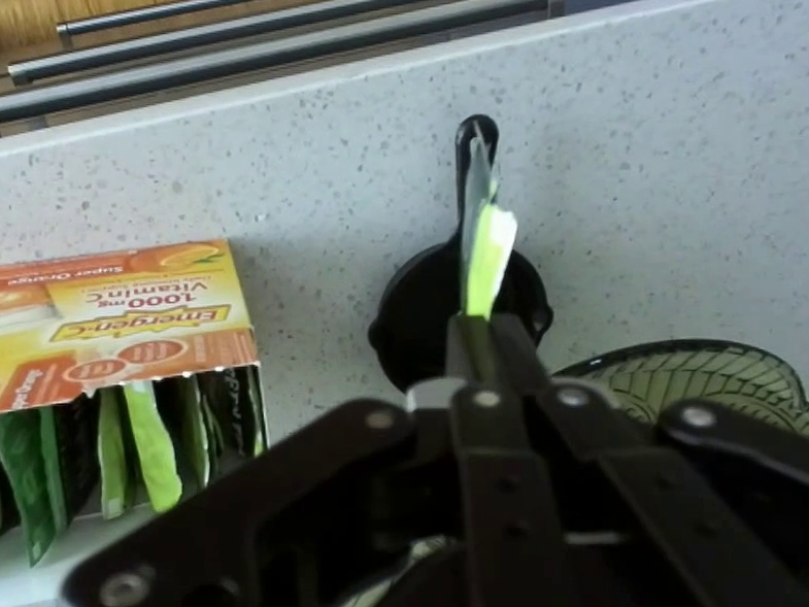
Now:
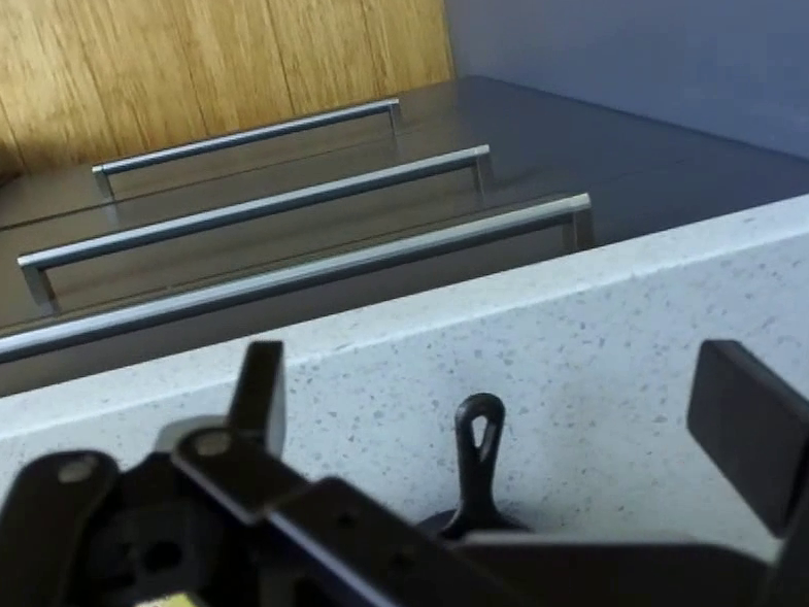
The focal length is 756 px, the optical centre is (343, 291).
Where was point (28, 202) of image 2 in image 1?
out of view
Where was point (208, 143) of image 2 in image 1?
[168, 8]
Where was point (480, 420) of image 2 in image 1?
[477, 141]
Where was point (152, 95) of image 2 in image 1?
out of view
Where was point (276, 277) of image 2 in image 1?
[280, 46]
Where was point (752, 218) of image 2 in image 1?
out of view
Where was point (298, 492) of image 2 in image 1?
on the gripper
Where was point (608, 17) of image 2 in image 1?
out of view
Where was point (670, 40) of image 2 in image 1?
out of view
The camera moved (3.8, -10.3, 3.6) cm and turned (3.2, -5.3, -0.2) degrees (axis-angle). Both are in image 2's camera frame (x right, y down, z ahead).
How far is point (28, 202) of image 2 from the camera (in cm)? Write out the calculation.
Match in image 1: out of view, so can't triangulate
Estimated depth ≈ 84.6 cm
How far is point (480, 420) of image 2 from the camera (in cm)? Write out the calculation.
Match in image 1: (477, 141)
Lens distortion: small
Corrected for the turn = (477, 141) rotated by (-3.2, 5.3, 0.2) degrees = (549, 182)
Shift in y = 182 − 420 = -238 px
Pixels from centre = 182 − 291 = -109 px
Depth = (focal length × move down − pixels from centre × move ahead) / shift = (756 × (-10.3) − (-109) × 3.6) / (-238) = (-7786.8 − (-392.4)) / (-238) = -7394.4 / (-238) = 31.1 cm
